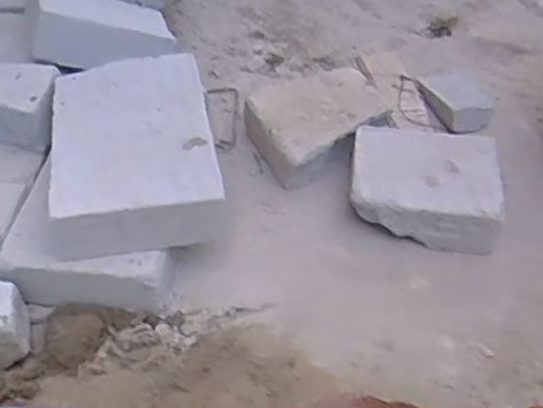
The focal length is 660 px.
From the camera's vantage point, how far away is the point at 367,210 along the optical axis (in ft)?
2.943

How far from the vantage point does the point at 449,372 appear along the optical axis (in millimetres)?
789

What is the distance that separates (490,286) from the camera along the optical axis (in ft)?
2.881

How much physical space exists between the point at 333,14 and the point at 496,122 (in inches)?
18.28

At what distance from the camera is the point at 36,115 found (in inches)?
35.89

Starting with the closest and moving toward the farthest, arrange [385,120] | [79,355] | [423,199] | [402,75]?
1. [79,355]
2. [423,199]
3. [385,120]
4. [402,75]

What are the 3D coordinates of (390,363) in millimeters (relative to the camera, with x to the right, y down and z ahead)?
(143, 192, 795)

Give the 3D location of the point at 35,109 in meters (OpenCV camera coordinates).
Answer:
(-0.327, -0.130, 0.912)

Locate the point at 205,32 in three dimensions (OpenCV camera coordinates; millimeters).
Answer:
(-133, -343, 1331)

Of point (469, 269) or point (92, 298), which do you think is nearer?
point (92, 298)

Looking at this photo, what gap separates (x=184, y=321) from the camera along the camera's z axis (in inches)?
32.43

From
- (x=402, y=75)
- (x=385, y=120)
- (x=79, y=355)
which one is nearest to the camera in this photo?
(x=79, y=355)

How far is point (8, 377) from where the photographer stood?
0.748 m

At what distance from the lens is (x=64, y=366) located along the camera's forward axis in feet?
2.487

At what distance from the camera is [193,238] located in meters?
0.810

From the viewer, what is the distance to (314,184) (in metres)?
1.026

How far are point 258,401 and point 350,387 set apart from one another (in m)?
0.113

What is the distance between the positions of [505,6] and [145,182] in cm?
97.5

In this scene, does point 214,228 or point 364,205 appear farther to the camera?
point 364,205

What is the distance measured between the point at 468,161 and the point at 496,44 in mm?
494

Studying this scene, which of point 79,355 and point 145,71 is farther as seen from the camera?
point 145,71

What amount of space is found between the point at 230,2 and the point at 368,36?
309mm

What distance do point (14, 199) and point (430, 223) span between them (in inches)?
21.50
